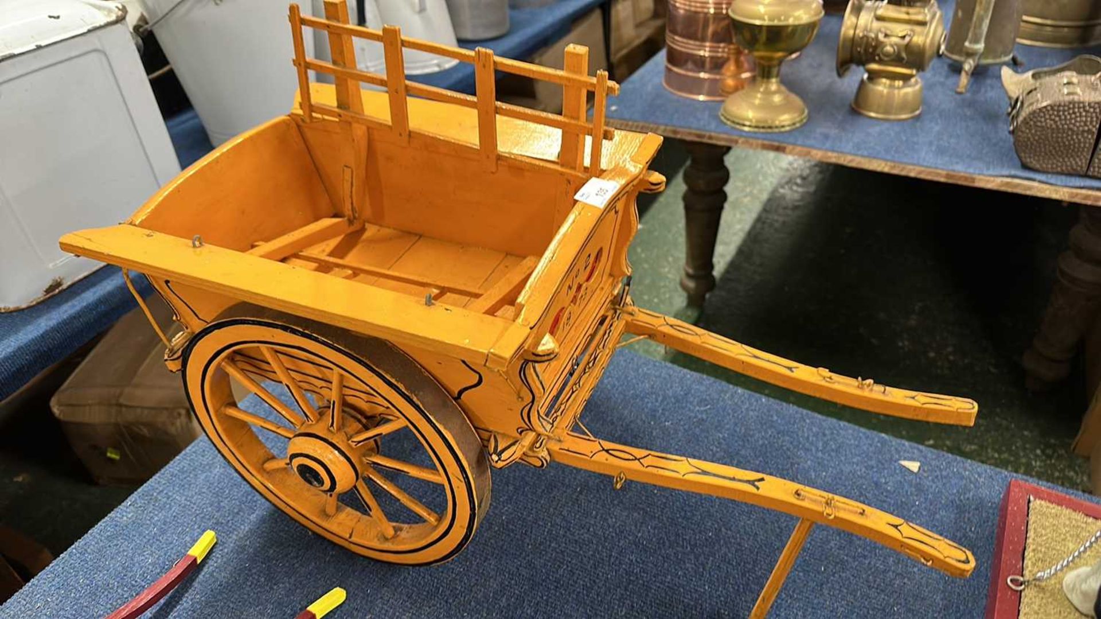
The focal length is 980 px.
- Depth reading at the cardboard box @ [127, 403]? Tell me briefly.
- 146.4 cm or so.
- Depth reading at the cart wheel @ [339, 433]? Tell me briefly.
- 98.4 cm or so.
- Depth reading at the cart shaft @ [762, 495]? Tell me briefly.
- 95.6 cm or so.
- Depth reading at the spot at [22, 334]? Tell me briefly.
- 115.3 cm or so.
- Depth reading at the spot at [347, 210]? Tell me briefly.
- 120.9 cm or so.
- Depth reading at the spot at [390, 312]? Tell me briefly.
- 85.1 cm or so.
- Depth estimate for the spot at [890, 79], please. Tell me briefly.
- About 154.2 cm.
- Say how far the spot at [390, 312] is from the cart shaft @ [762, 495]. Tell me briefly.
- Looks like 40.3 cm.
